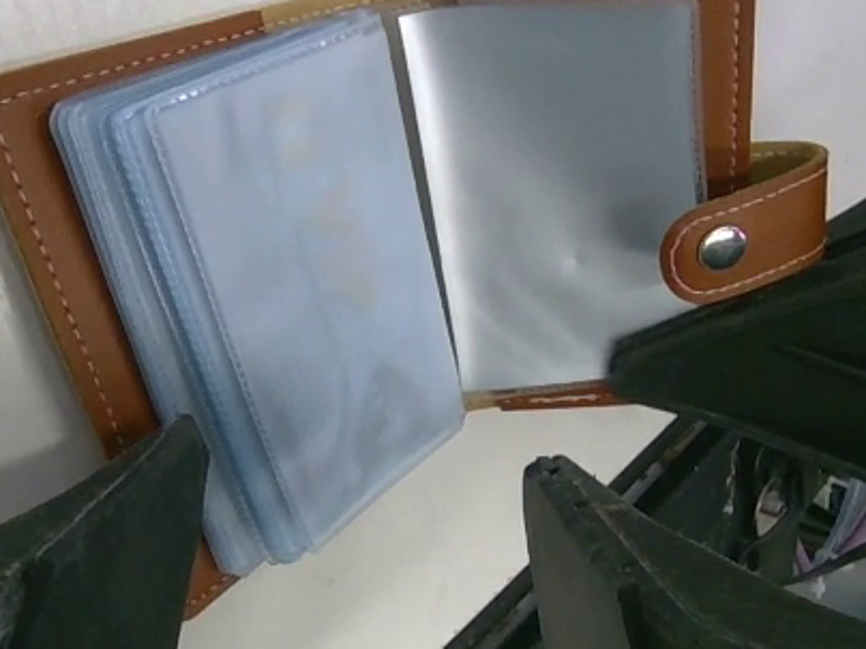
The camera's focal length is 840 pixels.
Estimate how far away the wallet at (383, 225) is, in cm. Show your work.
Actual span: about 13.4 cm
Edges: (64, 355), (750, 78)
Span in pixels = sqrt((750 - 64)^2 + (355 - 78)^2) = 740 px
Distance = focal length * actual span / span in pixels = 840 * 13.4 / 740 = 15.2 cm
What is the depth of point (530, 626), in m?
0.284
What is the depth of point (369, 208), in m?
0.164
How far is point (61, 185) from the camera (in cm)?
13.1
